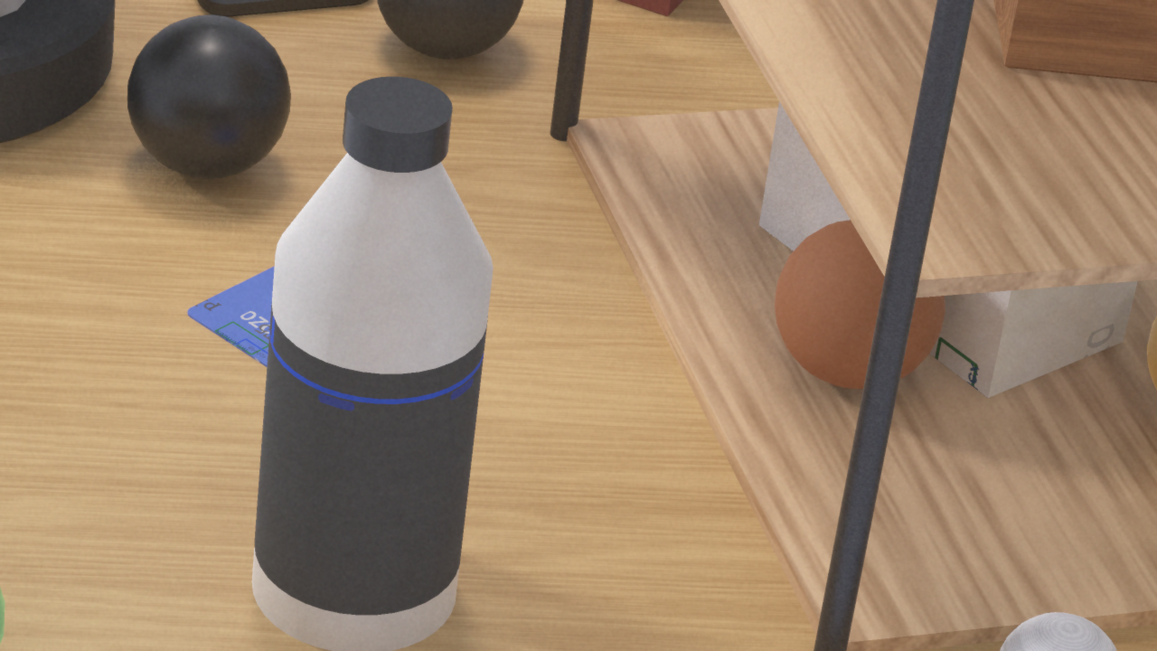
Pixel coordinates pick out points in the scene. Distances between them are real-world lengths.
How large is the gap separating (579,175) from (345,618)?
286 millimetres

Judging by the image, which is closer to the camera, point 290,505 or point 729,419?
point 290,505

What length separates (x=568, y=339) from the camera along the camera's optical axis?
4.012 ft

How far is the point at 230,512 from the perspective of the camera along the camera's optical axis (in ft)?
3.695

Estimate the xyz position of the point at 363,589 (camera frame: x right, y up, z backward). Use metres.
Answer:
(-0.064, -0.078, -1.063)

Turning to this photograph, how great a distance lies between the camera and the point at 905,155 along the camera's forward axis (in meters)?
1.075

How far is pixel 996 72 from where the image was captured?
3.677 feet

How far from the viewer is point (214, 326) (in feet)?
3.954

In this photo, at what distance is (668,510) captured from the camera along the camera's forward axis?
1151mm

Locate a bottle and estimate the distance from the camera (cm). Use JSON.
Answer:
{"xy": [372, 385], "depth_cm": 102.0}

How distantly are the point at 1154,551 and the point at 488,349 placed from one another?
233 mm

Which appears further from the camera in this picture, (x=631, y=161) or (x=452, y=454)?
(x=631, y=161)

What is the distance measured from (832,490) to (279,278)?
0.225 m

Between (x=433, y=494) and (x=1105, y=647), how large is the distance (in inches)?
8.03

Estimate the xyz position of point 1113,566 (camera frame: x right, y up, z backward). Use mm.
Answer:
(170, -77, -1142)

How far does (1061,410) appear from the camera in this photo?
1209 millimetres

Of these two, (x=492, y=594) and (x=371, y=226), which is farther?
(x=492, y=594)

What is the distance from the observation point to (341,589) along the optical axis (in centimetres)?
106.3
